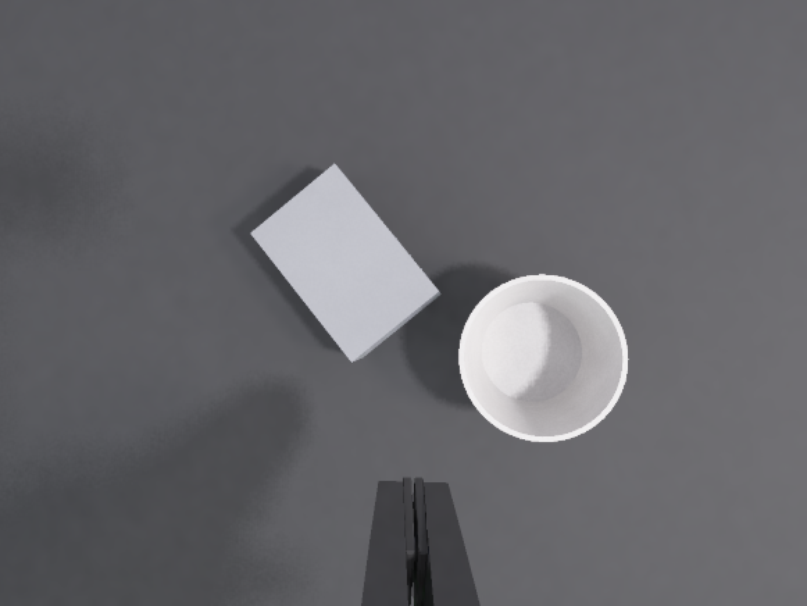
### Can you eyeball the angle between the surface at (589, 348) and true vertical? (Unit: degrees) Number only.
12

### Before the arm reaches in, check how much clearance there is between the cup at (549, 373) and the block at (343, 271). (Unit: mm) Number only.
13

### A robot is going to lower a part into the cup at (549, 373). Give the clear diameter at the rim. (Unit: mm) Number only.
43

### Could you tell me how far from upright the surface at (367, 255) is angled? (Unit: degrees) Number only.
90

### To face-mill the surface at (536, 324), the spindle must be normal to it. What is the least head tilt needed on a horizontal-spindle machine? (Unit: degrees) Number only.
90

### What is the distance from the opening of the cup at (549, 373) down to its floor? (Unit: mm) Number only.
34

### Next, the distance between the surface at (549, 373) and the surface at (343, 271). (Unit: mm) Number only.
74

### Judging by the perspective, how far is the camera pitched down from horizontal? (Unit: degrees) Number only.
85

